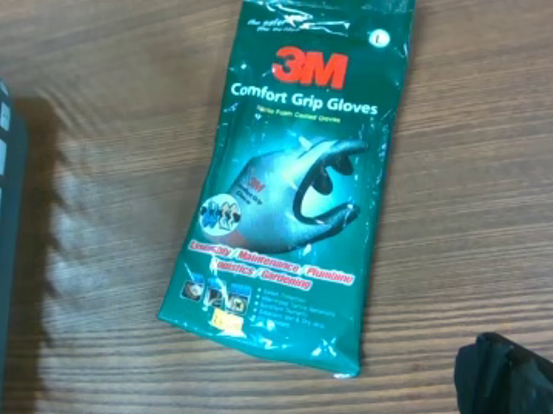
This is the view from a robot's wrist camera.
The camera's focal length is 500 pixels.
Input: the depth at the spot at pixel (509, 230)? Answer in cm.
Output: about 36.0 cm
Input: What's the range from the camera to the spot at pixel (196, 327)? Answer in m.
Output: about 0.343 m
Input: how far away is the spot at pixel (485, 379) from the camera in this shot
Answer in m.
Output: about 0.096 m
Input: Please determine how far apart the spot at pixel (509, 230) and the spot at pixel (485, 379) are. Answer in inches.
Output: about 11.4 in
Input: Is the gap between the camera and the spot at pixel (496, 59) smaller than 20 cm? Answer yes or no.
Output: no
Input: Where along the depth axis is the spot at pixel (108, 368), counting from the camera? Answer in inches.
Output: about 14.2 in
